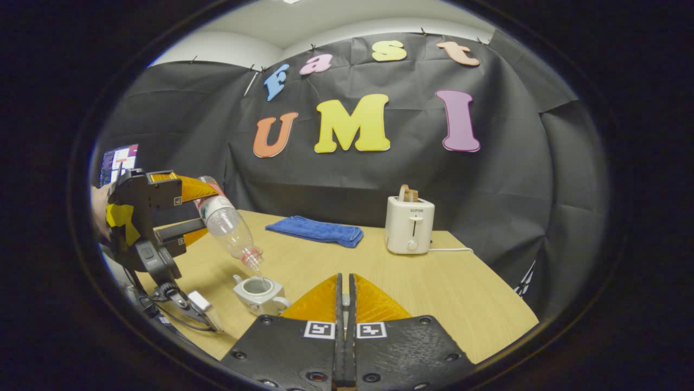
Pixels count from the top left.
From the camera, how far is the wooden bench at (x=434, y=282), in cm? 30
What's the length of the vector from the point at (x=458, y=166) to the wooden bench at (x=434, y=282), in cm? 48
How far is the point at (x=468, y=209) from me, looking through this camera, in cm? 56
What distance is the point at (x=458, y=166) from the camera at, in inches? 22
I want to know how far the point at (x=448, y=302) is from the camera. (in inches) 9
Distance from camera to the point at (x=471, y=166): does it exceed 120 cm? No
